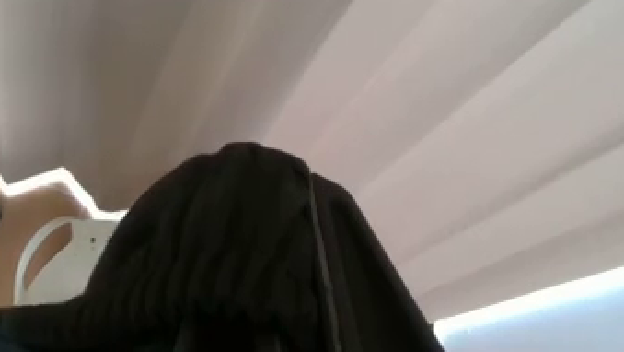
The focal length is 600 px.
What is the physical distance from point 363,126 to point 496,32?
9.50 inches

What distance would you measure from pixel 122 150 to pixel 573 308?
853mm

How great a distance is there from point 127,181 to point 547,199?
0.731 meters

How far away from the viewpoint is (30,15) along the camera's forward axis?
77.6 cm

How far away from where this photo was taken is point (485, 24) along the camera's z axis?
66.7 cm

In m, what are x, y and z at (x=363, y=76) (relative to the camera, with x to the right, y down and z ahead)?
(0.061, -0.121, 0.767)

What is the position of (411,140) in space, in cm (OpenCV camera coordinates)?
(13.7, -4.8, 87.8)

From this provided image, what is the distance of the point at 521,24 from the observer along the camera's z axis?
660 mm

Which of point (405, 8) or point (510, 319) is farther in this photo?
point (510, 319)

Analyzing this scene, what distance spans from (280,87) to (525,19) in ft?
1.010

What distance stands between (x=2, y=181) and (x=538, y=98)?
104.1 centimetres

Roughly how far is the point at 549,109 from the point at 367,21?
0.840 feet

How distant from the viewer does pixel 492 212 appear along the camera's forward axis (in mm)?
1015

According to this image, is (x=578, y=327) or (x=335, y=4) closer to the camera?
(x=335, y=4)

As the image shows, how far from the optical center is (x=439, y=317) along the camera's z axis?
1.490 m

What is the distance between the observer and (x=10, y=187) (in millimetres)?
1225

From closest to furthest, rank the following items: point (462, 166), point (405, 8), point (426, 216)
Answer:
1. point (405, 8)
2. point (462, 166)
3. point (426, 216)

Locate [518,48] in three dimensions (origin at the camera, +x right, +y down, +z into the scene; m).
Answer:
(0.219, -0.136, 0.690)

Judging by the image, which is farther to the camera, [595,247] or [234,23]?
[595,247]

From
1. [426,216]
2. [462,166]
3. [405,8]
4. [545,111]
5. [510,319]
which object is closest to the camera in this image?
[405,8]

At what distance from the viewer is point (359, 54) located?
0.733 m

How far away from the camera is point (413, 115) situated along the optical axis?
0.824 meters

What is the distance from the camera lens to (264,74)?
0.820m
